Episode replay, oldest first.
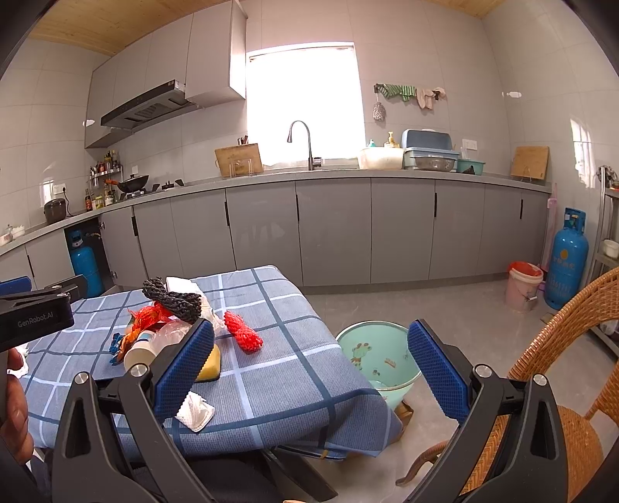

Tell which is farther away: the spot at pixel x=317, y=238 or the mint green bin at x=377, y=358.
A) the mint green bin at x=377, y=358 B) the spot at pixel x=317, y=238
B
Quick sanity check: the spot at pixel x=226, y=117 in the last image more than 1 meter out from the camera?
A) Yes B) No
A
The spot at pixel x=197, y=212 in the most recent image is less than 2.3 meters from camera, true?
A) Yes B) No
A
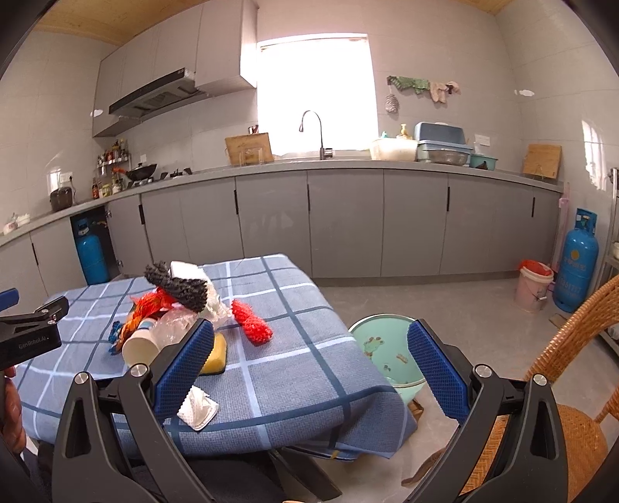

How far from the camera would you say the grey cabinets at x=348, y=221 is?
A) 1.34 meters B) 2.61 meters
A
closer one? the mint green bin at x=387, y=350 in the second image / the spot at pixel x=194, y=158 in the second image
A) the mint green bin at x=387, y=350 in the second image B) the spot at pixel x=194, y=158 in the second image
A
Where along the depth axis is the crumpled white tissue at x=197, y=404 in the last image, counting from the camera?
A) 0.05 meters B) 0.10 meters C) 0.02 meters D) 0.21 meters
D
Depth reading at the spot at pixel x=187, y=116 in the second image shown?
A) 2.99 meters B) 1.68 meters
B
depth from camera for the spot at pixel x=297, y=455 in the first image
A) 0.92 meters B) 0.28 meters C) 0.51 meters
B
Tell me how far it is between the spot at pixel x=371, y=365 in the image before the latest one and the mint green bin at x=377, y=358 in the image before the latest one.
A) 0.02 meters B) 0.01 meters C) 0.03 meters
C
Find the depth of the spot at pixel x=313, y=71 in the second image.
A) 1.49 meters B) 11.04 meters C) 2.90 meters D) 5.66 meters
A
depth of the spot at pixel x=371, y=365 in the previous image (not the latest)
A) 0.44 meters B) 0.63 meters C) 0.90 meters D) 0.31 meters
B
